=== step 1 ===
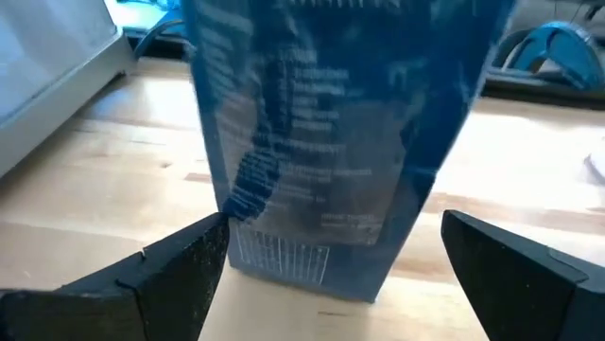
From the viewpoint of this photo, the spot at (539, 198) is 19.7 centimeters away.
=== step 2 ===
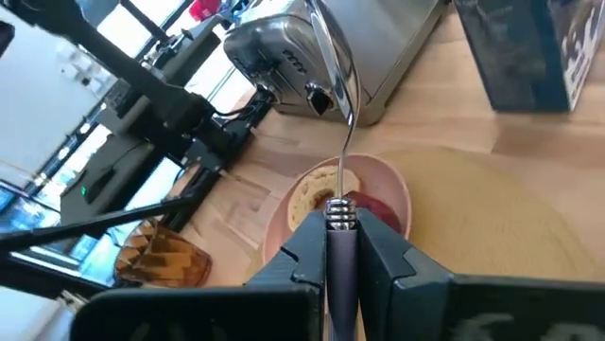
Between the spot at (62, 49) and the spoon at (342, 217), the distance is 311.8 centimeters.
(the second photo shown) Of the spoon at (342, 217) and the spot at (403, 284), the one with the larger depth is the spoon at (342, 217).
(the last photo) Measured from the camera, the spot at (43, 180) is 255.9 centimeters away.
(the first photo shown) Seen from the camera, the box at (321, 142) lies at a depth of 7.6 centimeters.
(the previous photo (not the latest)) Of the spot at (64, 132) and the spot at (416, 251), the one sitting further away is the spot at (64, 132).
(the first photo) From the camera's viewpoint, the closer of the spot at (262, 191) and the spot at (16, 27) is the spot at (262, 191).
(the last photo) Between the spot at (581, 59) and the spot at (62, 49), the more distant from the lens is the spot at (62, 49).
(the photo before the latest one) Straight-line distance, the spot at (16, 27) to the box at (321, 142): 20.9 centimeters.
